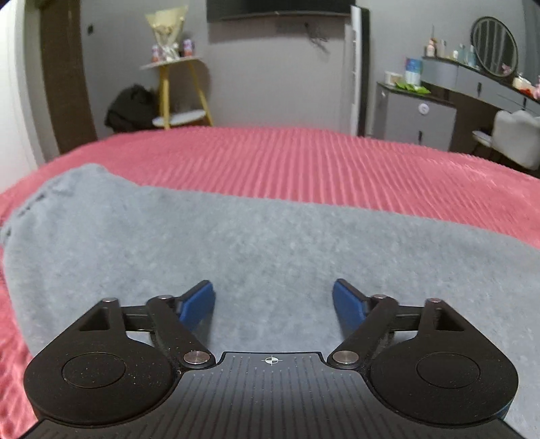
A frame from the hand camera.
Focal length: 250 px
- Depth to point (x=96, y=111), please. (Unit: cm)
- Somewhere near 163.6 cm.
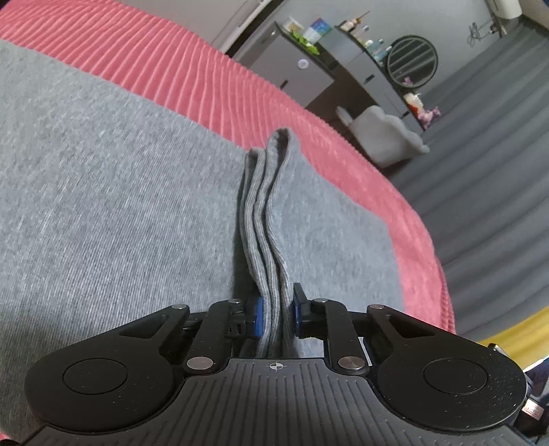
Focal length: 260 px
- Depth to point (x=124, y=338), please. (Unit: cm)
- Somewhere near 6.7 cm.
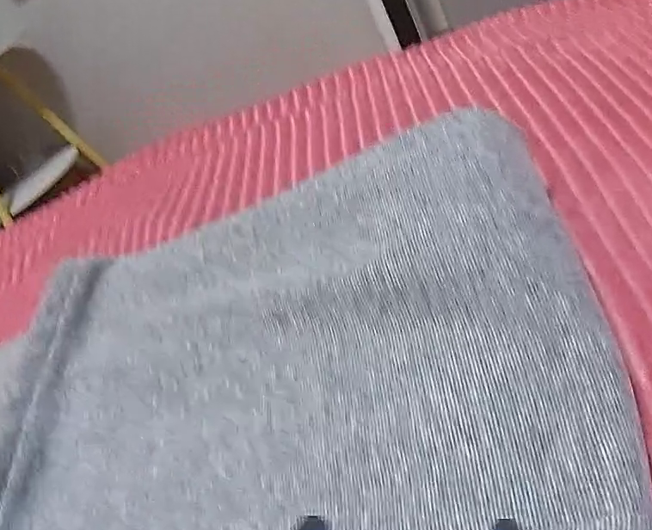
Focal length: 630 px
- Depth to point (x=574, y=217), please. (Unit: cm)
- Somewhere near 27.9 cm.
